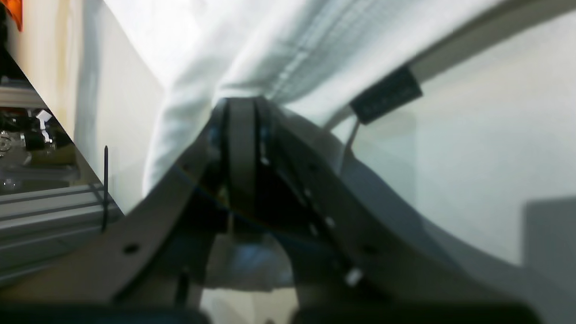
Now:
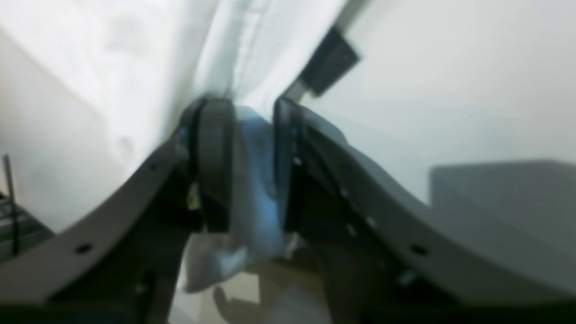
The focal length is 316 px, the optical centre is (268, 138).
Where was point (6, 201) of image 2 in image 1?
[100, 186]
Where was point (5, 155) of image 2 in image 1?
[106, 145]
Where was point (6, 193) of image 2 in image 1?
[102, 181]
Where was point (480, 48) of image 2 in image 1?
out of view
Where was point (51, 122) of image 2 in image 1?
[148, 129]
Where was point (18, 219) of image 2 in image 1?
[108, 207]
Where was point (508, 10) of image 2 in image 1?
out of view
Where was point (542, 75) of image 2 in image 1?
out of view
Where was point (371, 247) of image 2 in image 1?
on the gripper
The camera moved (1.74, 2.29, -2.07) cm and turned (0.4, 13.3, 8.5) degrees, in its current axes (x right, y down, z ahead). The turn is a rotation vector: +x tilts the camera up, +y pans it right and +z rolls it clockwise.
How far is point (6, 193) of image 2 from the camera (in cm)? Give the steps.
In image 1: (102, 181)
Lens distortion: small
Without the rotation = (102, 181) rotated by (-0.4, -13.3, -8.5) degrees = (4, 225)
Disparity in y = 225 - 193 = 32 px
Pixels from centre = 225 - 138 = 87 px
Depth = (focal length * move down - pixels from centre * move ahead) / disparity = (316 * 2.29 - 87 * (-2.07)) / 32 = (723.64 - (-180.09)) / 32 = 903.73 / 32 = 28.2 cm
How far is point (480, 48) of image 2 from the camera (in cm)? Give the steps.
In image 1: out of view, so can't triangulate
Depth by eye ≈ 8.8 cm
